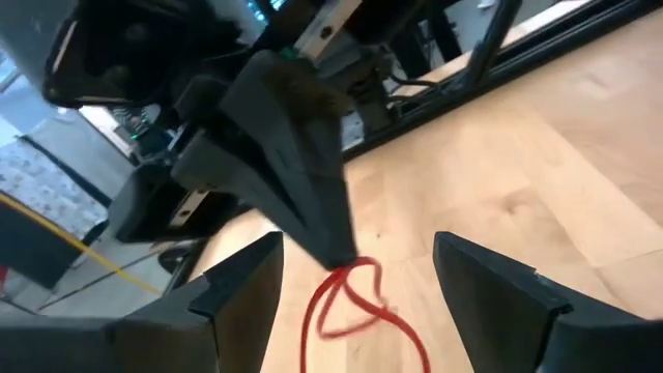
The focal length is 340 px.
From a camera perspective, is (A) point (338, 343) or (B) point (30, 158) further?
(B) point (30, 158)

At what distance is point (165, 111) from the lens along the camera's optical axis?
0.498ft

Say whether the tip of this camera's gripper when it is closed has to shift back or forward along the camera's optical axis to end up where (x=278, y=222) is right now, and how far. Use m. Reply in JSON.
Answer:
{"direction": "forward", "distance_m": 0.023}

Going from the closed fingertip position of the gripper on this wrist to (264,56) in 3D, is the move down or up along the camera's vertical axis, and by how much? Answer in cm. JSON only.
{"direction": "up", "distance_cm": 6.7}

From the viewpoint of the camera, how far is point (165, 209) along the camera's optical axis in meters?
0.18

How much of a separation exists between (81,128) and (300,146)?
6.44m

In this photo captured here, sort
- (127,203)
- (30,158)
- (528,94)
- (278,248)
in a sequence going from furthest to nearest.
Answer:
(30,158), (528,94), (127,203), (278,248)

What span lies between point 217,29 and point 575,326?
0.16 meters

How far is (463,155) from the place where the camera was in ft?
1.25

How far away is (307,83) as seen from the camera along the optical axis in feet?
0.44

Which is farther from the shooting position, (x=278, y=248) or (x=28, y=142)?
(x=28, y=142)

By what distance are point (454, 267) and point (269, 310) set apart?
0.05 m

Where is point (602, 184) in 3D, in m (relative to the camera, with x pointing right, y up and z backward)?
(0.209, 0.004, -0.259)

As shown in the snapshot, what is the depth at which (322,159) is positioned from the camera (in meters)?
0.14

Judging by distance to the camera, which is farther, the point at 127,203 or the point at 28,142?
the point at 28,142

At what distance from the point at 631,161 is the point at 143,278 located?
342.5 cm

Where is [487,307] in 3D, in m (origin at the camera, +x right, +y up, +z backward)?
(0.037, -0.028, -0.080)

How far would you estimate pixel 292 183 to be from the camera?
5.04 inches

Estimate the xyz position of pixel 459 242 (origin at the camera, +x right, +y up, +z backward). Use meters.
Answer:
(0.035, -0.015, -0.095)

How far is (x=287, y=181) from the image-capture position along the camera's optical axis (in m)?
0.13

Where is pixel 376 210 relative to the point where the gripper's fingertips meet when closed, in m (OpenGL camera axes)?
(0.040, -0.006, -0.287)

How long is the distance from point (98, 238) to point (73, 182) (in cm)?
92.5

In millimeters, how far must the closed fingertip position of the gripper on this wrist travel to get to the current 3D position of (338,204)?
27

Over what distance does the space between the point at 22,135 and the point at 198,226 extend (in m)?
6.19

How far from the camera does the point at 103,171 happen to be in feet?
17.40

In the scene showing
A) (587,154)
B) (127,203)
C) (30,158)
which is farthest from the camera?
(30,158)

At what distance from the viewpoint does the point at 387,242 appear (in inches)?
13.61
